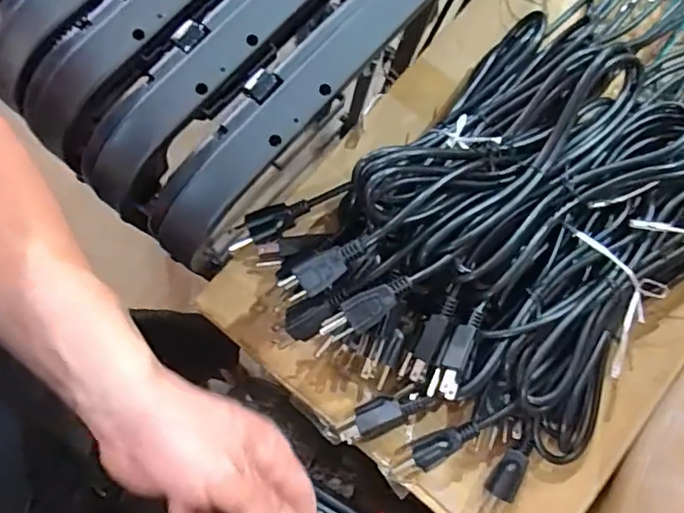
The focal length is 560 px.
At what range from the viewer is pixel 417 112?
1.653ft

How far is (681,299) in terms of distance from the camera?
0.433 meters

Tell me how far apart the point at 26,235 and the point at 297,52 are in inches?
8.28

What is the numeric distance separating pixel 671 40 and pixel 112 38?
1.517 ft

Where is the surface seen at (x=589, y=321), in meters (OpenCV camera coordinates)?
(0.187, 0.049, 0.401)

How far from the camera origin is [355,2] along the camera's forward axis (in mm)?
416

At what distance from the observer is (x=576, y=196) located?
0.411 m

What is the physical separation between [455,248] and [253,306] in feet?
0.573

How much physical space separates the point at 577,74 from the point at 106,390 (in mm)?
392

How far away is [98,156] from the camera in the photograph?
0.423m

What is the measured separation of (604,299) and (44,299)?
1.238 feet

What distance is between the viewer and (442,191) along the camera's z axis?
1.303 feet

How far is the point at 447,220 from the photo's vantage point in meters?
0.402

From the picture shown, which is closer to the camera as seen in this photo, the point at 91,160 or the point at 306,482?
the point at 306,482

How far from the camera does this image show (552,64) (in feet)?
1.406

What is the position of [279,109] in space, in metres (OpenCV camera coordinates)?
(-0.040, -0.100, 0.392)

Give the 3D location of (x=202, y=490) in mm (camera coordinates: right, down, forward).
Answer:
(-81, 141, 351)

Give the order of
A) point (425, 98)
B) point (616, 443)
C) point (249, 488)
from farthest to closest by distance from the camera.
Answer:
point (425, 98), point (616, 443), point (249, 488)

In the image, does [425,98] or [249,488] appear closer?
[249,488]

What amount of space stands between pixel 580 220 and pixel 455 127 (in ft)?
0.425

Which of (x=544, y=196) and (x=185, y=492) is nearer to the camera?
(x=185, y=492)

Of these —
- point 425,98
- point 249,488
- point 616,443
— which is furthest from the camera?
point 425,98

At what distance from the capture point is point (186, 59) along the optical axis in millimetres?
407
